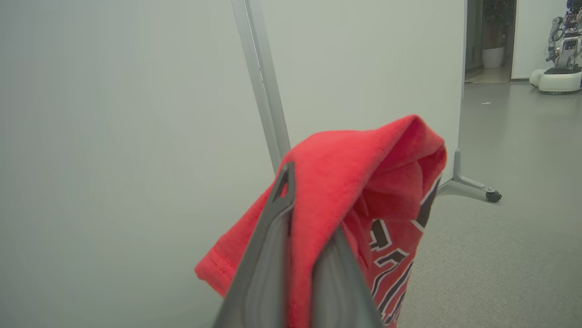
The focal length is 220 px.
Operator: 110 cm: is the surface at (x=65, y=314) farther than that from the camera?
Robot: no
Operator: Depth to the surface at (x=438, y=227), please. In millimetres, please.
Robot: 538
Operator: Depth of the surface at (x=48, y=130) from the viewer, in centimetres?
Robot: 41.0
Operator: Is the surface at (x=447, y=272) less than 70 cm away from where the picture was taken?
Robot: yes
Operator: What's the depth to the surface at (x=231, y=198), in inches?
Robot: 24.9
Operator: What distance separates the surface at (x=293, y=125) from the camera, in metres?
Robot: 0.683
